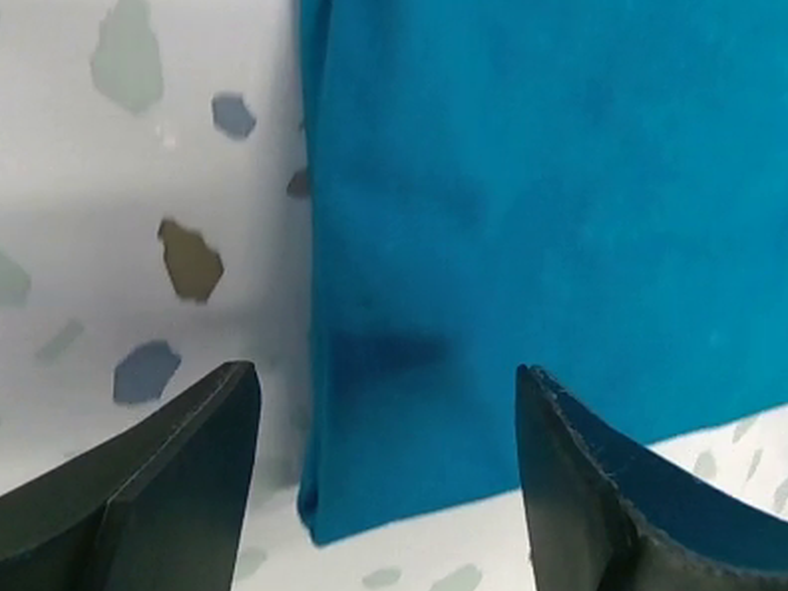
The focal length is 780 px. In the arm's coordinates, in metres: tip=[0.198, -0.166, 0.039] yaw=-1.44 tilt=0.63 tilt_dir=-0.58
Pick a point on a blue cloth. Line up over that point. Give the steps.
Blue cloth: pixel (637, 14)
Going straight down, the gripper lands at: (354, 342)
Offset right in the picture ≈ 0.069 m
Offset up in the picture ≈ 0.063 m
Picture right, in the arm's axes = (cos(yaw), sin(yaw)) = (cos(-1.44), sin(-1.44)) = (0.130, -0.991)
Picture up, in the arm's axes = (-sin(yaw), cos(yaw)) = (0.991, 0.130)
Move = offset right * picture right + offset up * picture up = 0.069 * (0.130, -0.991) + 0.063 * (0.991, 0.130) = (0.071, -0.060) m
Target = tip + move = (0.198, -0.166) + (0.071, -0.060) = (0.269, -0.226) m
Distance to move = sqrt(0.071^2 + (-0.060)^2) = 0.093 m
Lined up before moving (within 0.02 m)? 0.093 >= 0.02, so no
